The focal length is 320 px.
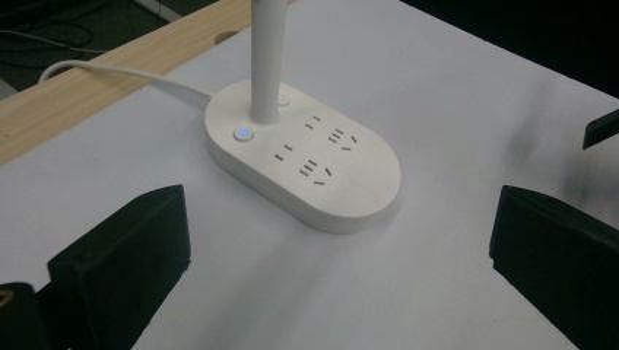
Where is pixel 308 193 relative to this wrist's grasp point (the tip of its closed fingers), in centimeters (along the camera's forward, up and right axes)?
(12.4, -0.6, -1.0)

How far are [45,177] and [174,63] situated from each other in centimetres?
19.3

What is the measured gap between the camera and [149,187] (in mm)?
255

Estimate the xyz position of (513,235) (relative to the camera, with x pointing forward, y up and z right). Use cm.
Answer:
(8.0, -1.5, 5.2)

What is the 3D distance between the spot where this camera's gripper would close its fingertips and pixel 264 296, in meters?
0.14

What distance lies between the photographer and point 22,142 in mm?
285

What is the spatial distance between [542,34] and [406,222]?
19.10 inches

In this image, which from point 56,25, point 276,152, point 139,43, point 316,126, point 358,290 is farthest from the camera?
point 56,25

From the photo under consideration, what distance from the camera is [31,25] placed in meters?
1.39

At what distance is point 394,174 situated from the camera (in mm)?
259

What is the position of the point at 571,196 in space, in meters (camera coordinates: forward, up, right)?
(0.317, -0.021, 0.264)

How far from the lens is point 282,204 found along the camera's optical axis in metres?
0.26

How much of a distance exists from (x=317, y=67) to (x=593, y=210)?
1.055ft

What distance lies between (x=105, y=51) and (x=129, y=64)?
1.27 m

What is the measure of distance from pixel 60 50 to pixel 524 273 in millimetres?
1766

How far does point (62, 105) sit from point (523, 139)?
1.612ft

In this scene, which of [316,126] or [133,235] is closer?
[133,235]

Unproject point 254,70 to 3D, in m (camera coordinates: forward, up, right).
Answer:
(0.230, 0.076, -0.040)

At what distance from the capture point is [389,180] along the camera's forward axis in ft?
0.84

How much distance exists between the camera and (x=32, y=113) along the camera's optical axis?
1.000 ft

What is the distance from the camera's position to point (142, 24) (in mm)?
1505

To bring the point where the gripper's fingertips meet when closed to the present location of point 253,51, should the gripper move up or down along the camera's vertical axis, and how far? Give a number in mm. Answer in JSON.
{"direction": "up", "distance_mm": 93}

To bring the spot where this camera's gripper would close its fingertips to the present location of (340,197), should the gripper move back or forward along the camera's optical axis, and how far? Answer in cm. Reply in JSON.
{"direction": "forward", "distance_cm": 12.5}

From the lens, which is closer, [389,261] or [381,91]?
[389,261]

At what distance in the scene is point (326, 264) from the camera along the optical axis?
0.24m

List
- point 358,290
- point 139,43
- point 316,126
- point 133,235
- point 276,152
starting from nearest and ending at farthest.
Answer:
point 133,235, point 358,290, point 276,152, point 316,126, point 139,43
